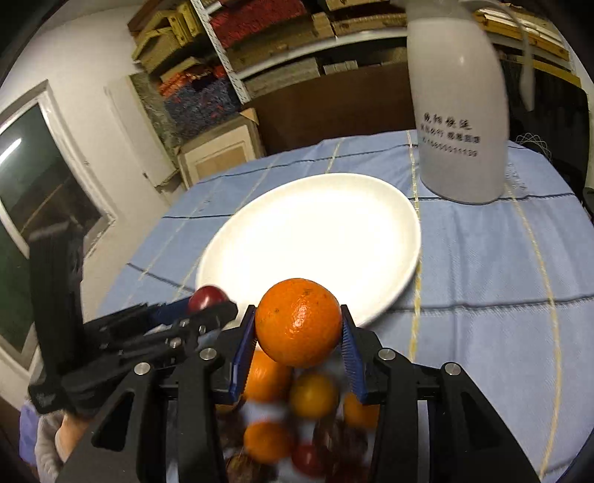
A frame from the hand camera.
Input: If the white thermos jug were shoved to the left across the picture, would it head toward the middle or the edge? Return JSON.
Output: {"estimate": "the middle"}
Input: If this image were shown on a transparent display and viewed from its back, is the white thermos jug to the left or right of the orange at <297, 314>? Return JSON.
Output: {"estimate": "left"}
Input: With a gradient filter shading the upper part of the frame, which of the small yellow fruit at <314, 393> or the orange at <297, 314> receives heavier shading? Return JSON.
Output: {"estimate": "the orange"}
